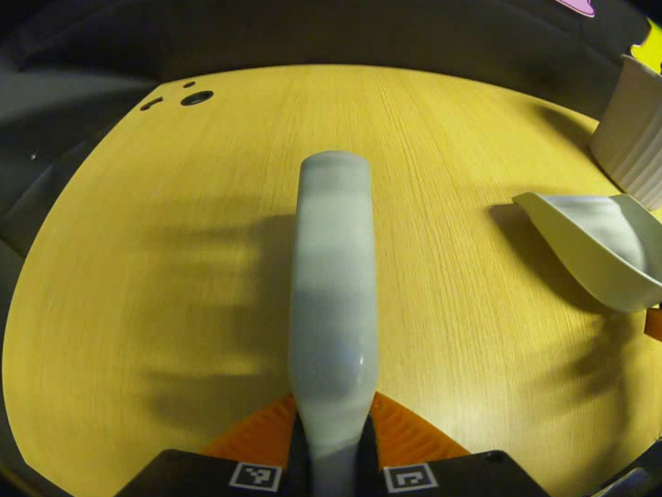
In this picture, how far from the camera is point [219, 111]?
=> 342 millimeters
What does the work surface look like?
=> It is a yellowish wood-grain tabletop with dark material around it.
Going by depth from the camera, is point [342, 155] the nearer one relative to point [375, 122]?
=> yes
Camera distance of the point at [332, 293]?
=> 111 millimeters
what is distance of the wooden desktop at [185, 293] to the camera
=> 191 millimeters
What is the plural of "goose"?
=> Geese
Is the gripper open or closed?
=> It is closed around a pale, handle-like object.
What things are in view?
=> A pale handle-like object, a scoop, a ribbed pot and gripper fingers
